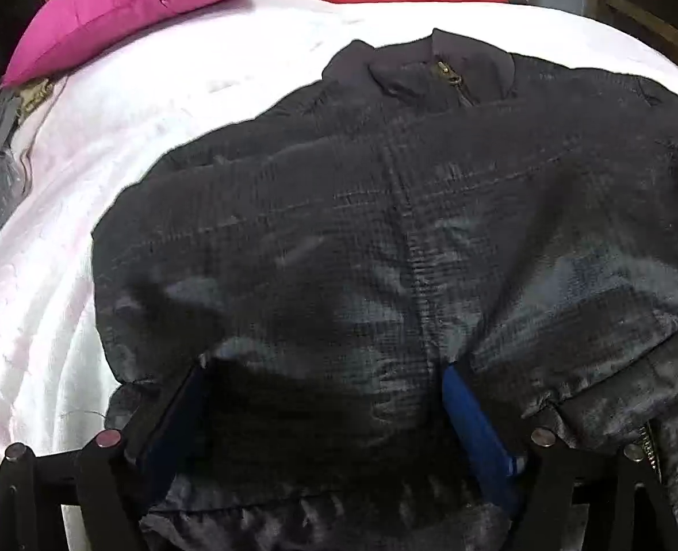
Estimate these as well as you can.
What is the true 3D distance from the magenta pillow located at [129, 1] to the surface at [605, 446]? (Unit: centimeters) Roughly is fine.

roughly 55 centimeters

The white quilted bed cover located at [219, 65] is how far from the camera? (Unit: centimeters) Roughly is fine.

roughly 35 centimeters

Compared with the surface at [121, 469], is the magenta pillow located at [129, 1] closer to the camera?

no

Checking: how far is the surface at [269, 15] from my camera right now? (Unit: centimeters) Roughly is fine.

roughly 35 centimeters

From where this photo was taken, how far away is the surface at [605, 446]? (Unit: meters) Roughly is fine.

roughly 0.10 meters

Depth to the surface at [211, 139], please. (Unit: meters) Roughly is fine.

roughly 0.23 meters

